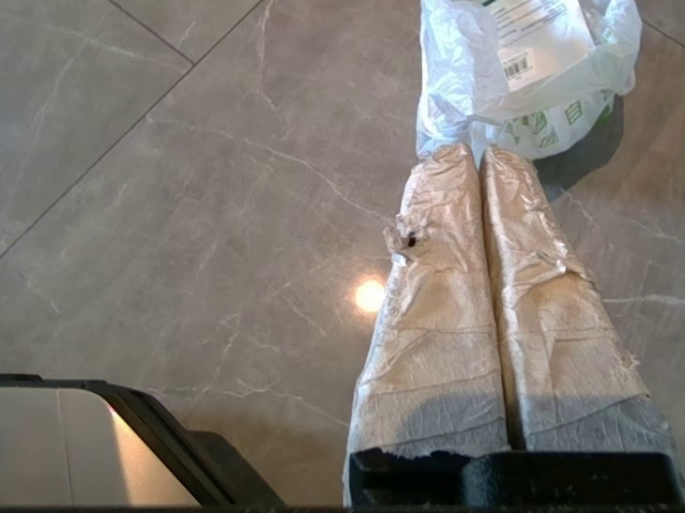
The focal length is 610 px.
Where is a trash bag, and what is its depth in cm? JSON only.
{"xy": [531, 25], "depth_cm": 64.4}
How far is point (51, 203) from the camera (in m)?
0.714
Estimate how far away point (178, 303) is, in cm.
67.5
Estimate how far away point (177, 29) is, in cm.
79.3
